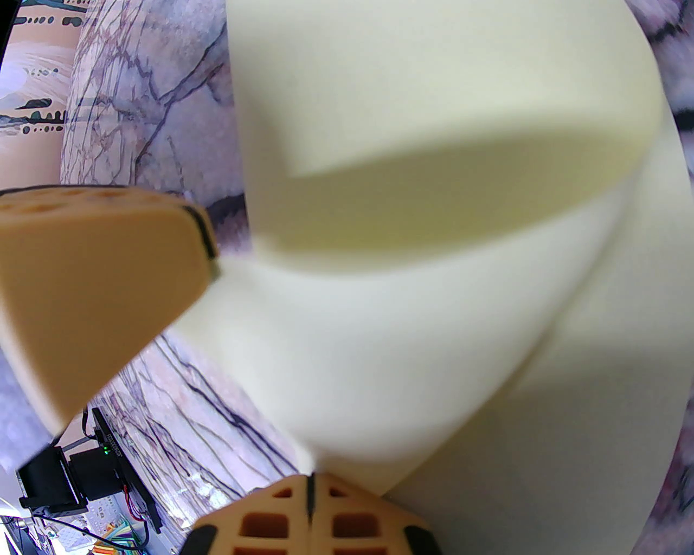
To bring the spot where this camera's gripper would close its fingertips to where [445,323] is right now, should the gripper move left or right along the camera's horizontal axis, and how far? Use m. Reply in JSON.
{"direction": "right", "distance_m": 0.021}

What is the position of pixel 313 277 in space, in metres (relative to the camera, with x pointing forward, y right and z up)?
(0.084, 0.000, 0.001)

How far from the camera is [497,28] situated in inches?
1.73

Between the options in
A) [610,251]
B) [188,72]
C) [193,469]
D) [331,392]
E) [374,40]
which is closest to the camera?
[610,251]

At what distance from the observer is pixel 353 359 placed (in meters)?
0.079

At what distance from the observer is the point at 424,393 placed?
0.220ft

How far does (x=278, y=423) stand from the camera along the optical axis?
103mm

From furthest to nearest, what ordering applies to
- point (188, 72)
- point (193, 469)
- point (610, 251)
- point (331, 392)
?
point (193, 469) > point (188, 72) > point (331, 392) > point (610, 251)

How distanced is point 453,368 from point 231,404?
85mm

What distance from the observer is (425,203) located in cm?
6.2

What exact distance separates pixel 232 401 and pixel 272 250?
60 mm

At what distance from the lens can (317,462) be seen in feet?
0.306

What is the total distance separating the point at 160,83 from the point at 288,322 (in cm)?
12.5

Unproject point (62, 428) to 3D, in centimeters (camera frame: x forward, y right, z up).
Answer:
(4.3, -4.0, -2.3)

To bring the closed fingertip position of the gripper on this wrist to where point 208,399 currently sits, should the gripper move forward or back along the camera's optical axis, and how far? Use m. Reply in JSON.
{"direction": "forward", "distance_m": 0.044}

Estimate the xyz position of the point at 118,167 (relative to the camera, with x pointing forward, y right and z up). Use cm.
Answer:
(18.5, -11.6, 6.8)

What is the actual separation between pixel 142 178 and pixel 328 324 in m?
0.126

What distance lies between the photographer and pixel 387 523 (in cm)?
6.1

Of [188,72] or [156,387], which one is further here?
[156,387]

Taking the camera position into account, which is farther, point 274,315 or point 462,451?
point 274,315

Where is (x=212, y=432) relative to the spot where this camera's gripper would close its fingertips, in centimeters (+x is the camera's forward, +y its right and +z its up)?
(4.9, -4.5, -1.5)

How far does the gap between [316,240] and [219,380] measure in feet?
0.233

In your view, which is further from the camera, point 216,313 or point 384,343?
point 216,313

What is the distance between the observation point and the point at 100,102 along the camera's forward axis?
0.223 m

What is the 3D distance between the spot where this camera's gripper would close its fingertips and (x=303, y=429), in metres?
0.011

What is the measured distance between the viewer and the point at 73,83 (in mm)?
357
